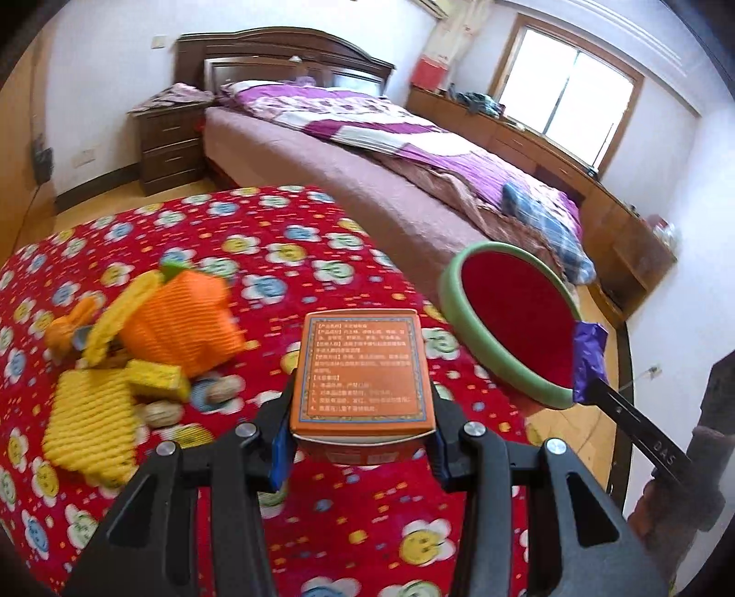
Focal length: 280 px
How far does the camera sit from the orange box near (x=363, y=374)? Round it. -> approx. 9 cm
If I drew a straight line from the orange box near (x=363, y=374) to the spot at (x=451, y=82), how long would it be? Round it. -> approx. 378 cm
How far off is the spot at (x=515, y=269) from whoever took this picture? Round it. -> approx. 39 cm
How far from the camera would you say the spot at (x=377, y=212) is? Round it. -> approx. 73 cm
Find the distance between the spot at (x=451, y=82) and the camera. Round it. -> approx. 252 cm
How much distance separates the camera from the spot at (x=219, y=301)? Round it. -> approx. 18 cm
